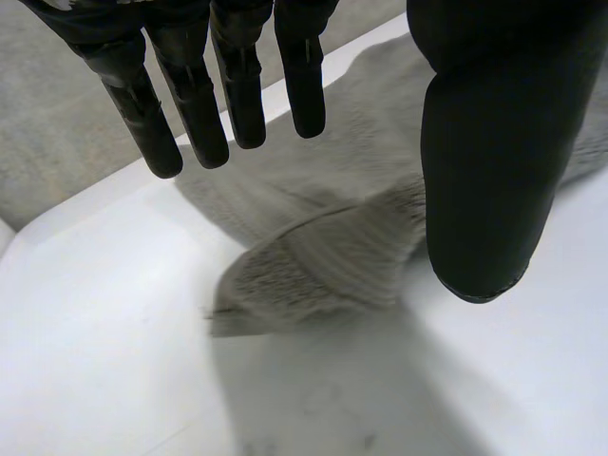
### Would you say the spot at pixel (154, 260) is behind the spot at pixel (273, 377), depth-wise, from the camera's view?
a. Yes b. No
a

### Distance of the spot at pixel (20, 222) from the lens?
a. 0.324m b. 0.586m
b

### Calculate the distance from the spot at pixel (289, 399) to the spot at pixel (476, 339).
a. 0.385m b. 0.080m c. 0.175m
b

### Is the distance from the camera to the spot at pixel (28, 179) smaller than the distance from the camera to the spot at pixel (289, 399)?
a. Yes b. No
b

### So how far away from us is the spot at pixel (476, 339) in this picture?
a. 0.375m b. 0.145m c. 0.233m
b

### What's the distance to the spot at pixel (93, 313) from the camera position?
a. 0.390m b. 0.276m
b

